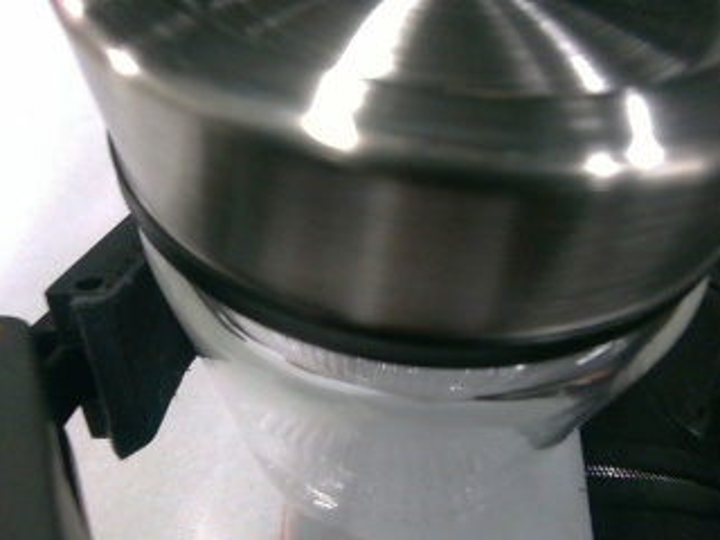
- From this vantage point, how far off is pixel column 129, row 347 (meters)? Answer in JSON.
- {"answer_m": 0.08}
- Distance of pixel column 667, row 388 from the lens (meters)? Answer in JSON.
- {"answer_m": 0.08}
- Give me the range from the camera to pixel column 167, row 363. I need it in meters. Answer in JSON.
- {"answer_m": 0.09}
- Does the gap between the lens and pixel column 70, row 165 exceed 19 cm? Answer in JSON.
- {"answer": true}
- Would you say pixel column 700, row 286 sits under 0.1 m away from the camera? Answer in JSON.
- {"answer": true}
